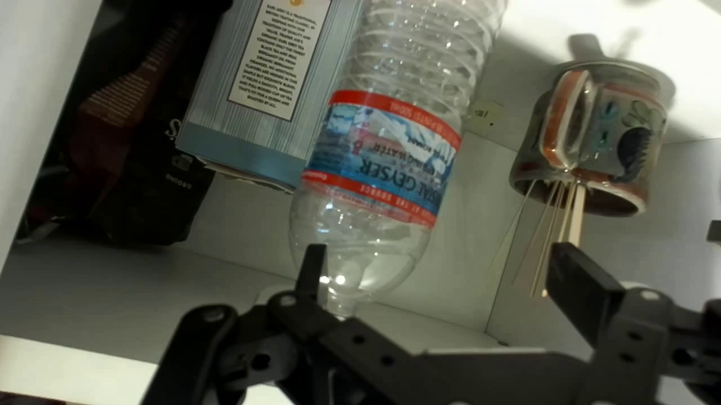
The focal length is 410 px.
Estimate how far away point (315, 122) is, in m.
0.247
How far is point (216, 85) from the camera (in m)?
0.244
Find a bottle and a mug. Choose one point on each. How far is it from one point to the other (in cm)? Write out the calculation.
Bottle: pixel (388, 152), depth ≈ 15.8 cm
Mug: pixel (630, 129), depth ≈ 23.0 cm
Offset across the image ≈ 14.1 cm
Depth offset = 23.0 - 15.8 = 7.2 cm
Total distance = sqrt(offset across the image^2 + depth offset^2) = sqrt(14.1^2 + 7.2^2) = 15.8 cm
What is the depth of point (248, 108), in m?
0.244
